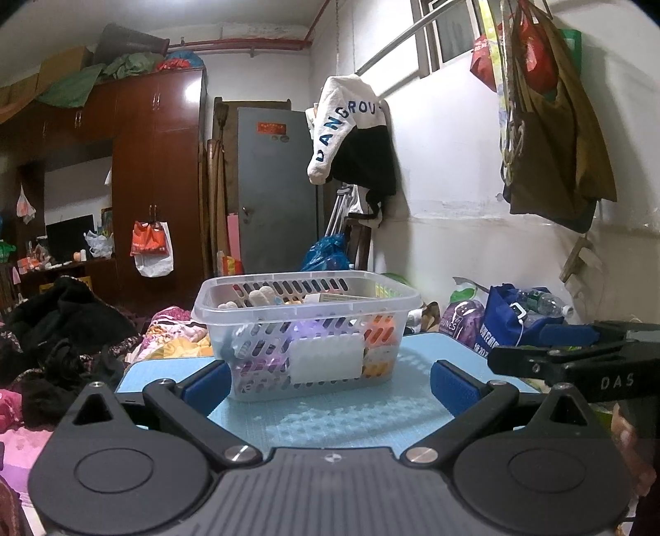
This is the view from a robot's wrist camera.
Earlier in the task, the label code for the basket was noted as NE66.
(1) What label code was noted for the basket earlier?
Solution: NE66
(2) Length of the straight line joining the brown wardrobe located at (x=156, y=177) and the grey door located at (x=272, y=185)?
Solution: I'd say 1.05 metres.
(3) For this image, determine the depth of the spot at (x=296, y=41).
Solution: Looks like 2.42 metres.
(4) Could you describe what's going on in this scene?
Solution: A two-fingered gripper with blue pads faces a see-through plastic basket full of assorted items on a light blue surface. Around it is a cluttered room with piles of clothes, a tall brown wardrobe, a grey metal door and bags hanging up. A black and white hooded top hangs near the wall.
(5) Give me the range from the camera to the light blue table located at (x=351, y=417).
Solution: Maybe 0.35 metres.
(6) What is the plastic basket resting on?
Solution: A light blue tabletop
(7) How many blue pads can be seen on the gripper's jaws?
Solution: Two
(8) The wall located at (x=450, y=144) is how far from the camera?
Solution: Its depth is about 1.09 metres.
